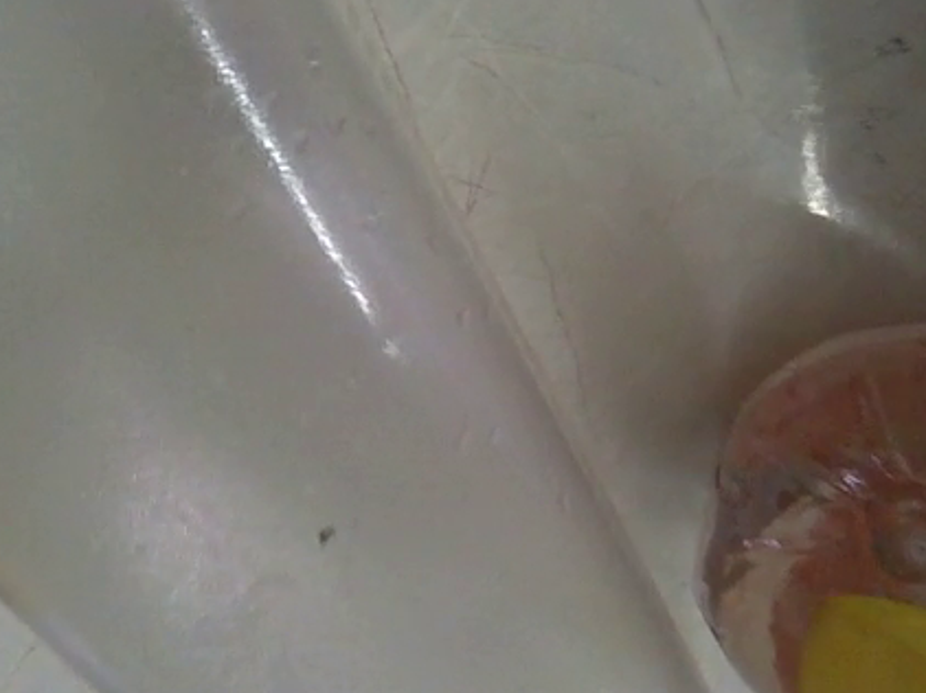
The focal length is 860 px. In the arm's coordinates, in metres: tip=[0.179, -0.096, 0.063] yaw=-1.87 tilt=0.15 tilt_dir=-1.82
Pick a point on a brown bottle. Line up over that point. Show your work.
Brown bottle: pixel (907, 525)
Where the gripper would land: (315, 420)
Gap right in the image ≈ 0.072 m
Gap up in the image ≈ -0.001 m
Image right, in the arm's axes = (cos(yaw), sin(yaw)) = (cos(-1.87), sin(-1.87)) = (-0.295, -0.956)
Image up, in the arm's axes = (-sin(yaw), cos(yaw)) = (0.956, -0.295)
Move = gap right · image right + gap up · image up = 0.072 · (-0.295, -0.956) + (-0.001) · (0.956, -0.295) = (-0.022, -0.069) m
New position = tip + move = (0.179, -0.096) + (-0.022, -0.069) = (0.157, -0.165) m
Length of the move = √((-0.022)² + (-0.069)²) = 0.072 m
Already lined up (within 0.02 m)? 0.072 ≥ 0.02, so no
